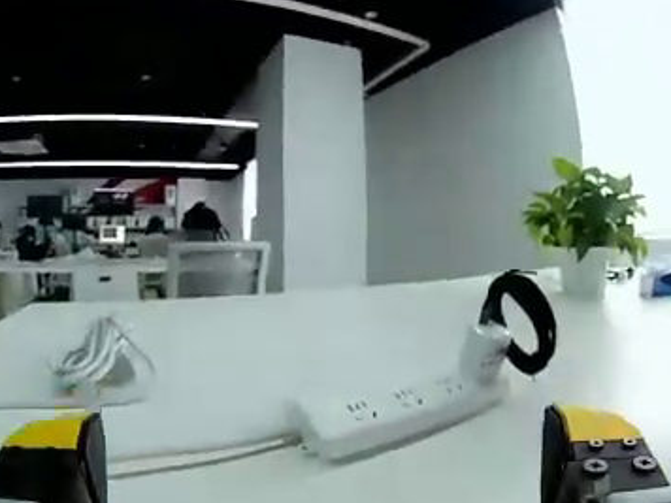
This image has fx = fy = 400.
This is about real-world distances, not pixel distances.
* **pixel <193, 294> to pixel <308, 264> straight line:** 4.8 feet
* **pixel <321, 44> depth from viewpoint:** 10.2 feet
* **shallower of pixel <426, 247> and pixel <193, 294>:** pixel <193, 294>
